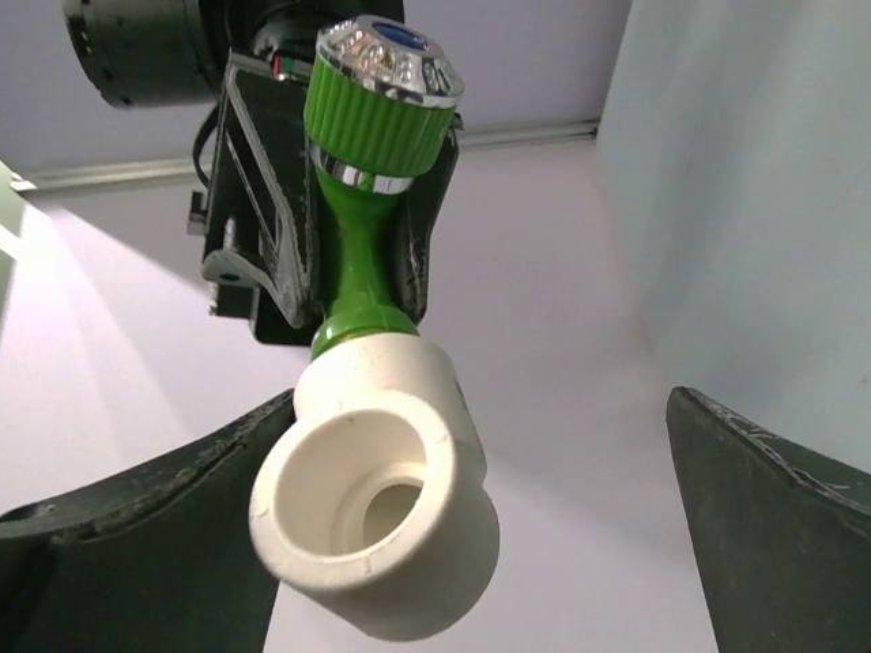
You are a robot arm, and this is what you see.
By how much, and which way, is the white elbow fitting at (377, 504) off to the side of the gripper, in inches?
left: 0.8
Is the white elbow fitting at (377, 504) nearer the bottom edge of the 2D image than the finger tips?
yes
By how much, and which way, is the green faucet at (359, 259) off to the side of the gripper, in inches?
left: 1.4
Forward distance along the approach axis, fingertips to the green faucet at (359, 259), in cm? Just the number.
2.9
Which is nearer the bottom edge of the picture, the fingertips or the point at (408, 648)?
the point at (408, 648)
